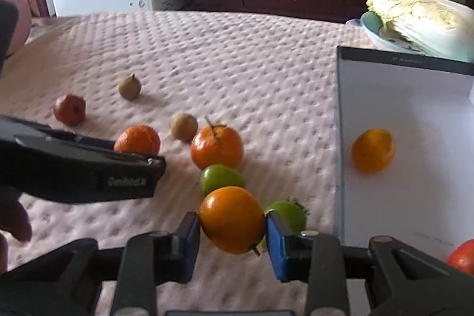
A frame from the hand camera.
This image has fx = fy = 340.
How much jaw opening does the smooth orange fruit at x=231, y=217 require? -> 2.5cm
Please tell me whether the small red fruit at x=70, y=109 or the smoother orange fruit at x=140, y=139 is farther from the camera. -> the small red fruit
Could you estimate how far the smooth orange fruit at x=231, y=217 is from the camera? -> 13.2cm
